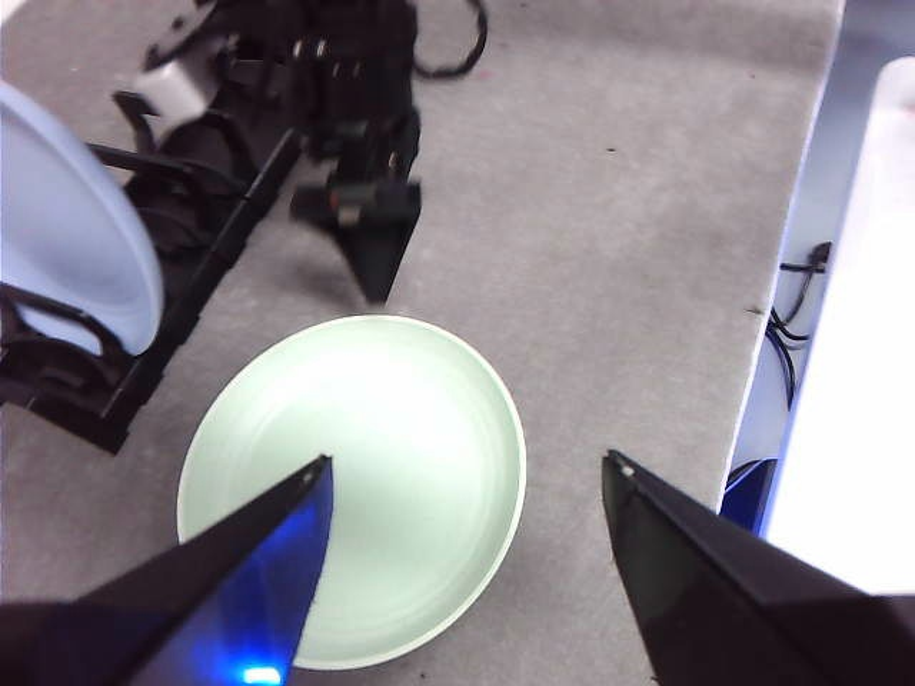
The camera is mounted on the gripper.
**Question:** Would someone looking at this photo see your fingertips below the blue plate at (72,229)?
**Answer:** Yes

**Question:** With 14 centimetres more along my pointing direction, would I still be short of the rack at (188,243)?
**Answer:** Yes

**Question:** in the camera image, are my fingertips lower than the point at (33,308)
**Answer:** Yes

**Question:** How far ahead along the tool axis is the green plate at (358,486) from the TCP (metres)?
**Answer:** Approx. 0.223 metres

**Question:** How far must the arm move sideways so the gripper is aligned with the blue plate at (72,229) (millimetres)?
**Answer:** Left 244 millimetres

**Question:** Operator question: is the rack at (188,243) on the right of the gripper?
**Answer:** No

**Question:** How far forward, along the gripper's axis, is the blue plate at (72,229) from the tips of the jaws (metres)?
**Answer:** Approx. 0.286 metres

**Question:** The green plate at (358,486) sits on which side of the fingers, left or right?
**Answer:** Left

